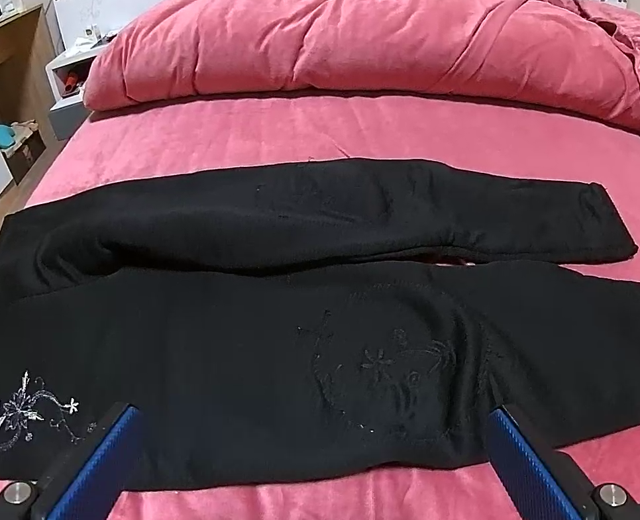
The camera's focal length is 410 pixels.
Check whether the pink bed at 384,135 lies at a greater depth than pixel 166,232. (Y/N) Y.
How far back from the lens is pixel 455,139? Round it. 56 centimetres.
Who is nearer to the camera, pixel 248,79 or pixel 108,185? Pixel 108,185.
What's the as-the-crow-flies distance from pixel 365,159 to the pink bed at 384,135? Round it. 10 centimetres.
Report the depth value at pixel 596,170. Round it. 52 centimetres.
